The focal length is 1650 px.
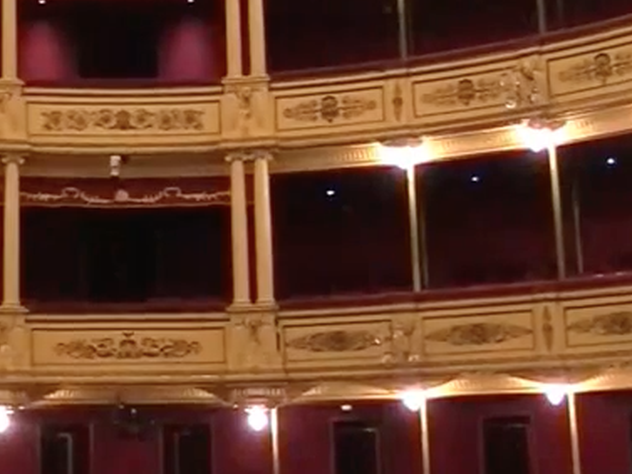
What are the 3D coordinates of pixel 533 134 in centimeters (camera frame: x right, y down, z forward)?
(313, -152, 2501)

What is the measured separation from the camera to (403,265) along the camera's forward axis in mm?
28617

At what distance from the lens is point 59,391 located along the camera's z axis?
82.1 feet

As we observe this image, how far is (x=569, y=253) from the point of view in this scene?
27.4 metres

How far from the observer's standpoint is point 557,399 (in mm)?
25390

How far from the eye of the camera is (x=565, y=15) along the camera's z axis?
93.0 ft

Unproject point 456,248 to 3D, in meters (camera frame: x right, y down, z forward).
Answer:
(2.29, 0.18, 28.48)

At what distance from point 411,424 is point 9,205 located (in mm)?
7071

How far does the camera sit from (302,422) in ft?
87.5

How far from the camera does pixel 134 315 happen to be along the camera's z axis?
25213 millimetres

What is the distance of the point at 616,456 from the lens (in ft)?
83.6

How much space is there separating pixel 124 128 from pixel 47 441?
5158 mm

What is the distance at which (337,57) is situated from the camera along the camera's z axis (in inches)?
1152

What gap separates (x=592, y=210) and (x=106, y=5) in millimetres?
8732

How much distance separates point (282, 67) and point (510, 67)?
5407 mm

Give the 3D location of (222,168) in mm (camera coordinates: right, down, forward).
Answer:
(-1492, -1093, 26534)

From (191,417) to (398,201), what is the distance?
5.27m

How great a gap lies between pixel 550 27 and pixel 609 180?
2.81 m
